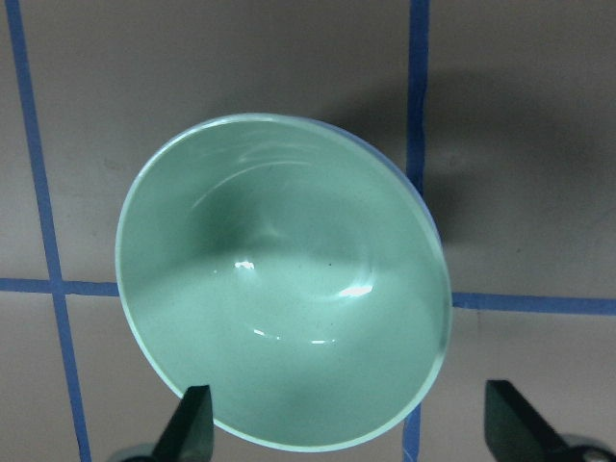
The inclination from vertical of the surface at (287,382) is 27 degrees.
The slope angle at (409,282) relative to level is 66 degrees.
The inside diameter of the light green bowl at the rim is 14.6 cm.
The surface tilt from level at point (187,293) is 63 degrees.
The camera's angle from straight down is 16 degrees.
